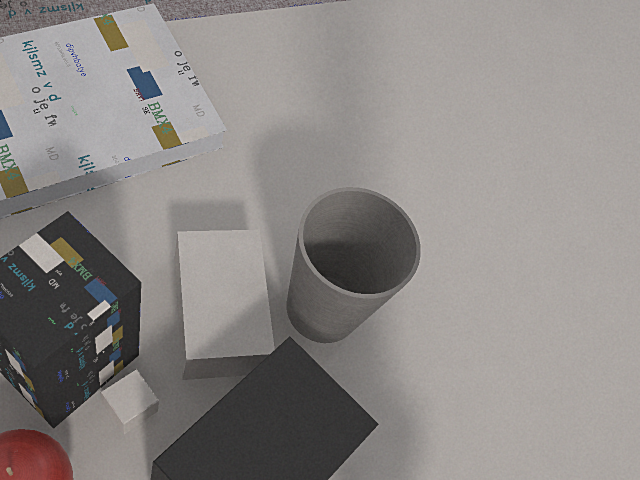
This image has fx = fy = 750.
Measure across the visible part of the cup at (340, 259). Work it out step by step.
Real span ≈ 7.9 cm
Endpoints: (302, 216), (381, 305)
Span in pixels = √((381 − 302)² + (305 − 216)²) = 119 px
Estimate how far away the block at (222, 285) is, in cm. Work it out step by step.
Real span ≈ 10.7 cm
Endpoints: (219, 231), (229, 376)
Span in pixels = √((229 − 219)² + (376 − 231)²) = 145 px
Depth = focal length × real span / span in pixels = 750 × 10.7 / 145 = 55.3 cm
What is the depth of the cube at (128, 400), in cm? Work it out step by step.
Real span ≈ 3.1 cm
Endpoints: (110, 414), (149, 387)
Span in pixels = √((149 − 110)² + (414 − 387)²) = 47 px
Depth = focal length × real span / span in pixels = 750 × 3.1 / 47 = 49.5 cm
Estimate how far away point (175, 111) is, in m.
0.628
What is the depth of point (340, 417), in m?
0.465
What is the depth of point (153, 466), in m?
0.436
